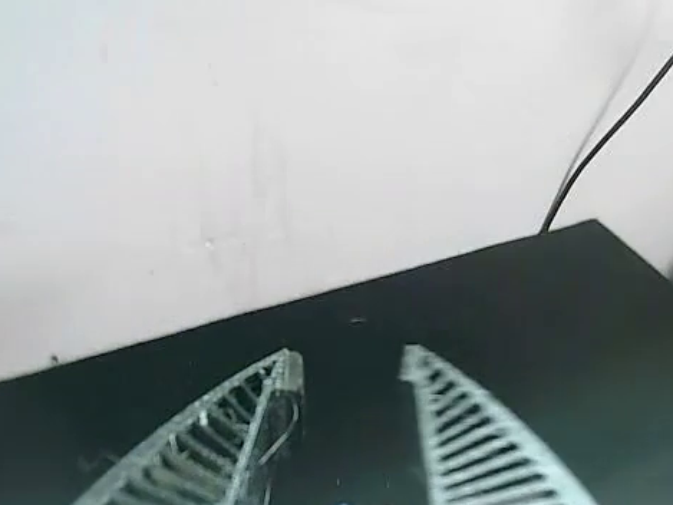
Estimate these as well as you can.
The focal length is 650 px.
Q: Who's farther from the camera here, pixel (431, 313) or the pale wall near (238, 98)? Answer in a sentence.
A: Pixel (431, 313) is farther.
Q: Need to know if pixel (25, 472) is further from the camera than pixel (368, 281).
A: No.
Q: Which is farther away in this picture, pixel (118, 128) or pixel (234, 273)? Answer in a sentence.
A: Pixel (234, 273), it's more distant.
